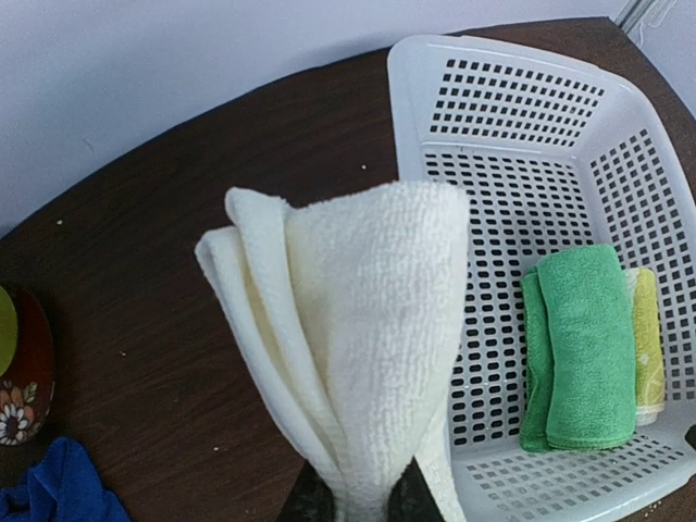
**Give me the range from the camera to the spot at pixel column 306, row 60. Give it in metres.**
0.334

**Distance of the spot at pixel column 530, row 388 from the lens? Give it in metres.**
0.264

**Find the distance between the spot at pixel column 530, row 388 and the spot at pixel column 463, row 239. Give it in metres.**
0.234

**Depth estimate for the spot at pixel column 582, row 176, please. Give it in metres.**
0.330

**What's the depth of the spot at pixel column 614, row 175 in this frame? Give it in metres.**
0.293

**Depth to the spot at pixel column 625, row 494, please. Give it in metres.**
0.162

**How far off is the spot at pixel column 121, row 209 from whoever took this picture? Give it in metres.**
0.290

**Guess how far the spot at pixel column 463, row 239 is from the lens. Give it in metres.**
0.087

